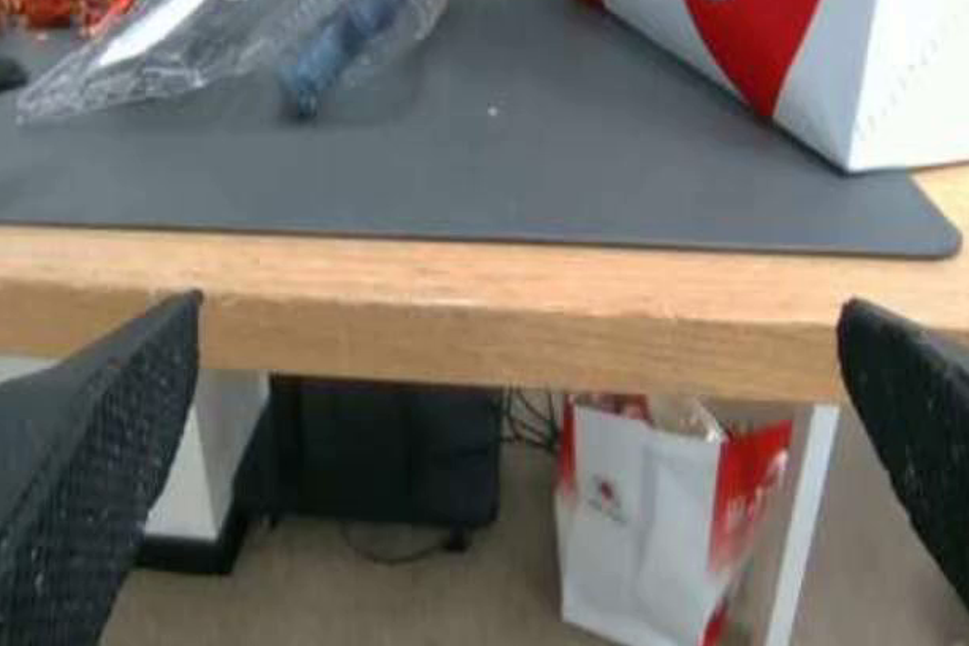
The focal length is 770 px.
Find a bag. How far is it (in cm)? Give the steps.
Location: (657, 507)
Endpoints: (555, 506), (748, 551)
Span in the image = √((748 - 555)² + (551 - 506)²) = 198 px
Actual span ≈ 26.6 cm
Distance = focal length × actual span / span in the image = 770 × 26.6 / 198 = 103.4 cm
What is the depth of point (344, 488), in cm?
128.3
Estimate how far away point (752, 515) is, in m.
1.041
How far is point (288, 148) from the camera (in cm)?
32.0
